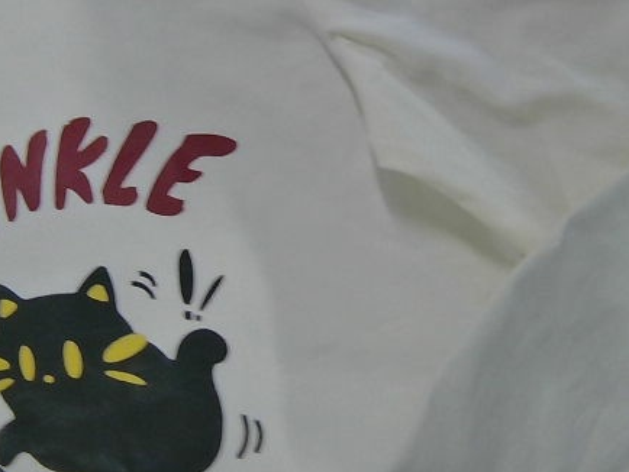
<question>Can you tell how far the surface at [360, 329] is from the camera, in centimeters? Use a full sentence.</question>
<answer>Seen from the camera, the surface at [360, 329] lies at a depth of 31.0 cm.</answer>
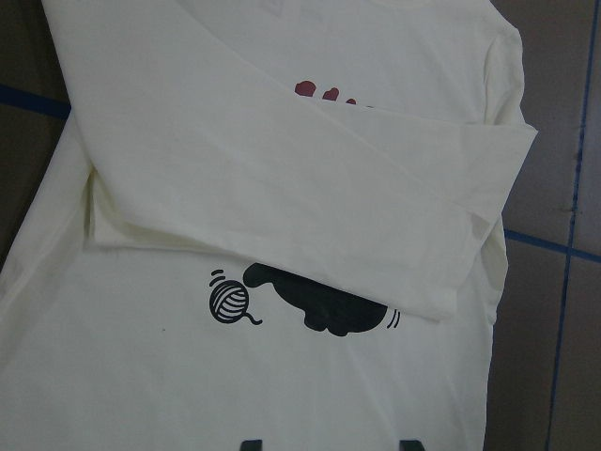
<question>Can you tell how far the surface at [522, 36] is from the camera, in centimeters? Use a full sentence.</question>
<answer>Seen from the camera, the surface at [522, 36] lies at a depth of 52.2 cm.</answer>
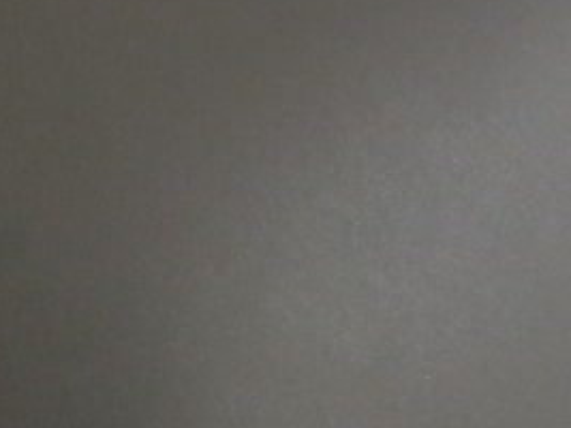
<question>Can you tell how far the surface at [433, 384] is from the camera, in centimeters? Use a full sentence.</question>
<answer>Seen from the camera, the surface at [433, 384] lies at a depth of 24.4 cm.</answer>
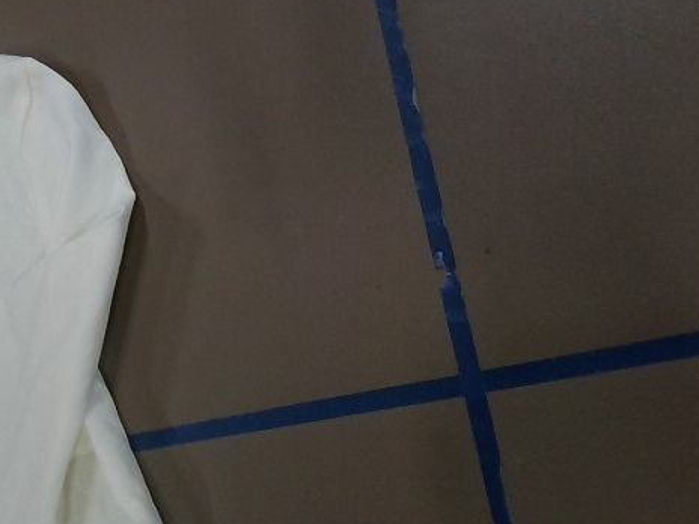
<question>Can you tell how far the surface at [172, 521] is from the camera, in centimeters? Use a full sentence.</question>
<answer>Seen from the camera, the surface at [172, 521] lies at a depth of 37.1 cm.</answer>
